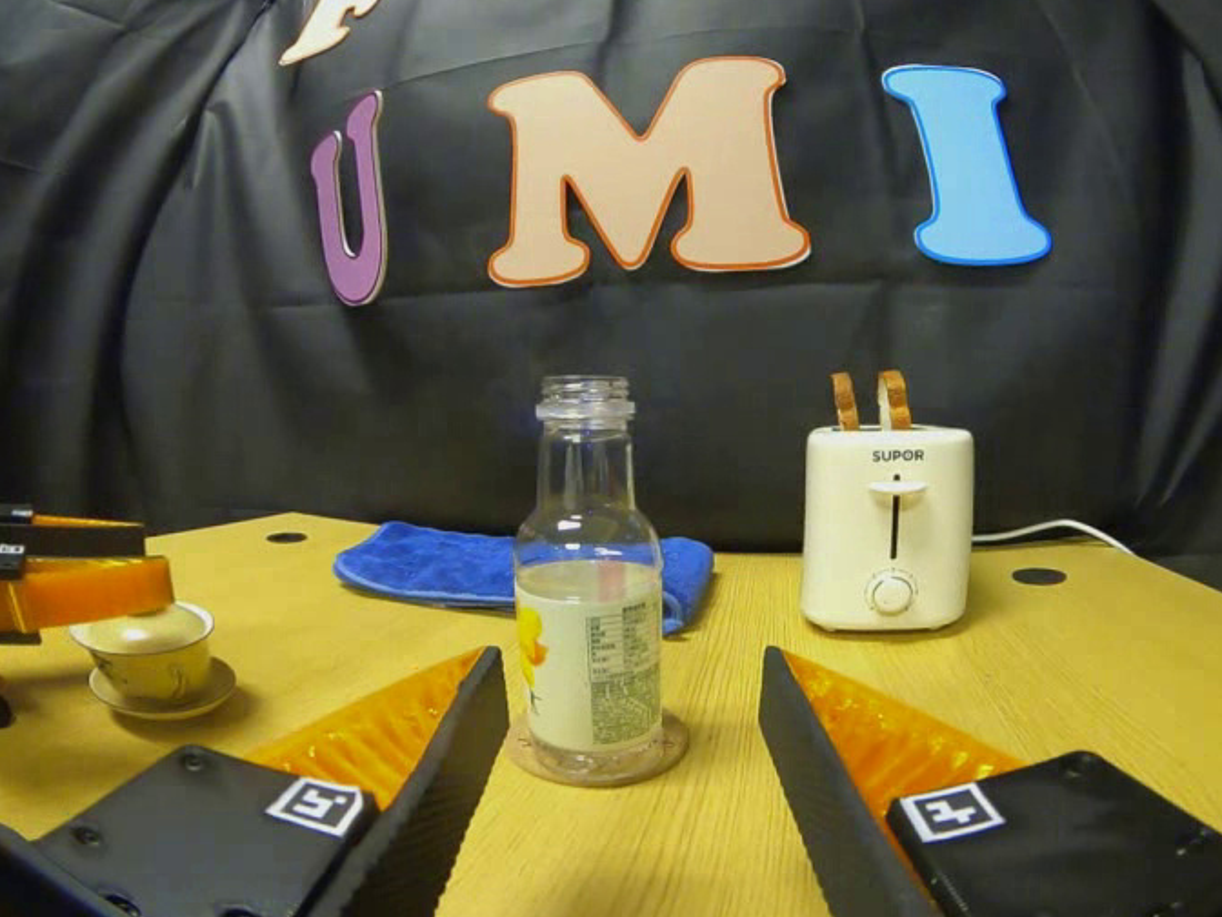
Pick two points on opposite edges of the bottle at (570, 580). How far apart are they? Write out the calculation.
True size ≈ 5.1 cm
Edge pixels: (515, 581), (659, 579)
Size in the image = √((659 - 515)² + (581 - 579)²) = 144 px
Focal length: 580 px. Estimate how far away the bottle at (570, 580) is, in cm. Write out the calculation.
Depth = focal length × true size / size in the image = 580 × 5.1 / 144 = 20.5 cm
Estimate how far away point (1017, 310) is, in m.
0.499
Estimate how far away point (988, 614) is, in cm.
36.1
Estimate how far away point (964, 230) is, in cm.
50.7
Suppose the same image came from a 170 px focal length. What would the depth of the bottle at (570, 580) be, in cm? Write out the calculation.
Depth = focal length × true size / size in the image = 170 × 5.1 / 144 = 6.0 cm
